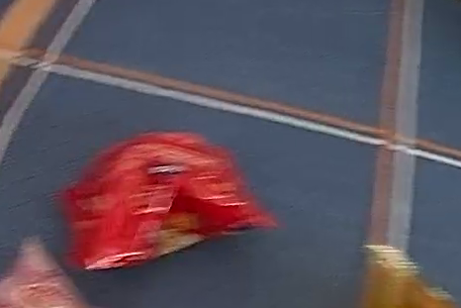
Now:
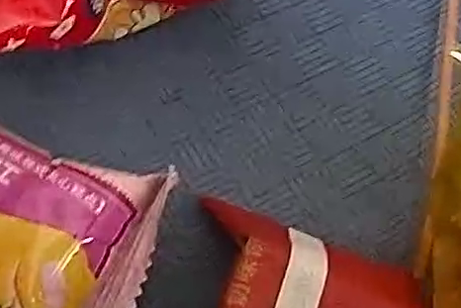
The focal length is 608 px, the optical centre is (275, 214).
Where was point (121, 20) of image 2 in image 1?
[172, 243]
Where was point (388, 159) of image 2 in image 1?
out of view
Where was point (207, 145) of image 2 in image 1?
out of view
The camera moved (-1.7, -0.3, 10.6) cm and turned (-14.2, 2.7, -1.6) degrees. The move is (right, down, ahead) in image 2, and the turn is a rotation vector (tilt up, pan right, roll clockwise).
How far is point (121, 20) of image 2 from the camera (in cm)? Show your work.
Match in image 1: (172, 243)
Lens distortion: too large to triangulate
Depth ~ 14.8 cm
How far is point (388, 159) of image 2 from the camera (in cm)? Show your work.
Match in image 1: out of view, so can't triangulate
Depth ~ 15.8 cm
